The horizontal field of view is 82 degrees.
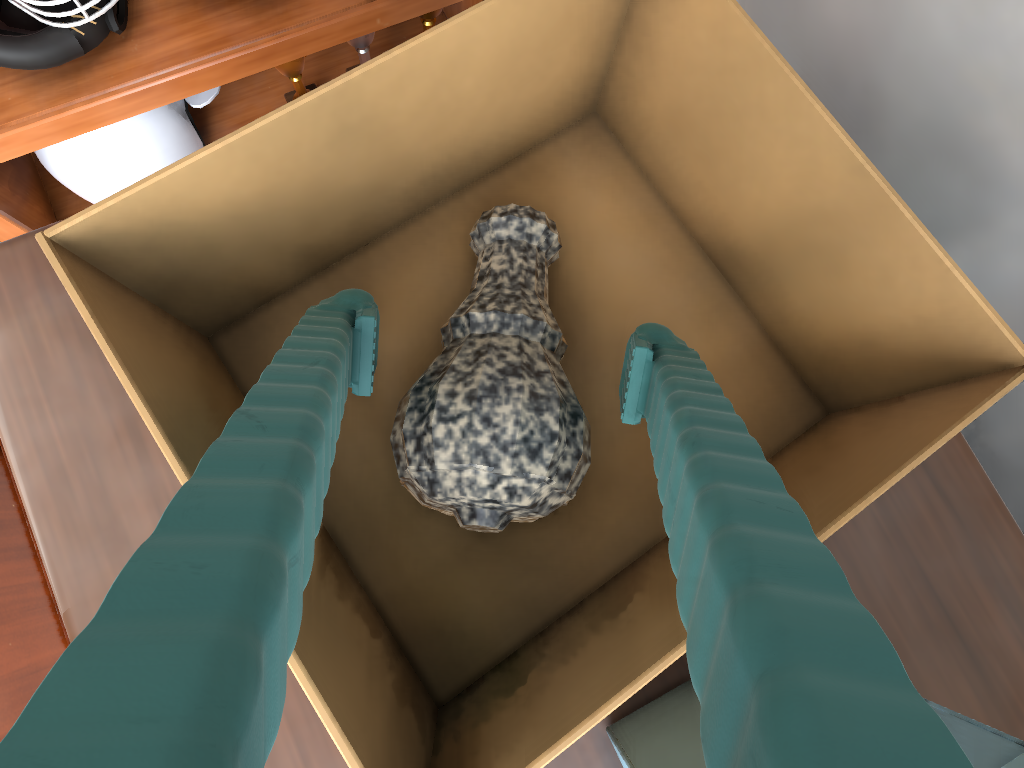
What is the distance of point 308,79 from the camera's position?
1115 mm

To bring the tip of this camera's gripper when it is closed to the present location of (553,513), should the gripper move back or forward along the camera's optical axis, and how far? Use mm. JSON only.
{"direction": "forward", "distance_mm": 43}

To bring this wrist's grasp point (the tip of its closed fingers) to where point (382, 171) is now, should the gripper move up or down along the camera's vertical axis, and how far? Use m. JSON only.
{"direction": "up", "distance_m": 0.097}

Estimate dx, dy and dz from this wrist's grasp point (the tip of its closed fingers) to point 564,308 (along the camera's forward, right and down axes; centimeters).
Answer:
(6.9, 3.8, -3.2)

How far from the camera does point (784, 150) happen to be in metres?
0.282

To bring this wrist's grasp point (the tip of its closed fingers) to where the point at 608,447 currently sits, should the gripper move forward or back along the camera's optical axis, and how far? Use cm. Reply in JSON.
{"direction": "forward", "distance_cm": 5.3}

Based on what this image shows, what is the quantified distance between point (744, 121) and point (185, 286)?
29.3 centimetres

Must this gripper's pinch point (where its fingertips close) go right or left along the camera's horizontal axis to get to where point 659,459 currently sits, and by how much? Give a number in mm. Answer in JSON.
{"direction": "right", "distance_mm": 57}

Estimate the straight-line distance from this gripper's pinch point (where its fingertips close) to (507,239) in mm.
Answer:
69

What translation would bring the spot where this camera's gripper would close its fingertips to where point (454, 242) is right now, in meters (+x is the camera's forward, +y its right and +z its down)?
(0.072, -0.032, -0.075)

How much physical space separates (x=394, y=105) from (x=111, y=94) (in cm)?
69.2

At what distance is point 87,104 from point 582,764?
2.953 feet

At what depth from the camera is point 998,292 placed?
0.414 m

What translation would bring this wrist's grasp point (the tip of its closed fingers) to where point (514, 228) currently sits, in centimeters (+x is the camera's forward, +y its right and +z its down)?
(2.3, 0.7, -7.1)

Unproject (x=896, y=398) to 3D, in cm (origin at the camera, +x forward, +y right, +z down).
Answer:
(30.9, 20.2, 0.8)

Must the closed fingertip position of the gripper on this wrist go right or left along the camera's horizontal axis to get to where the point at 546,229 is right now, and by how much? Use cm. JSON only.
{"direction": "right", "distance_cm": 2.5}

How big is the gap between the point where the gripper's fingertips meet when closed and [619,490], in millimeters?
116

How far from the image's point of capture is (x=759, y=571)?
102mm

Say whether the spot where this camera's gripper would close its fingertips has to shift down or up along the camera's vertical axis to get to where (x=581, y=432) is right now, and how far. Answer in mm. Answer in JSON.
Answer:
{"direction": "down", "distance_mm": 39}

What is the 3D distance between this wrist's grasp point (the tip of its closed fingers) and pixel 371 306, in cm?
6.9
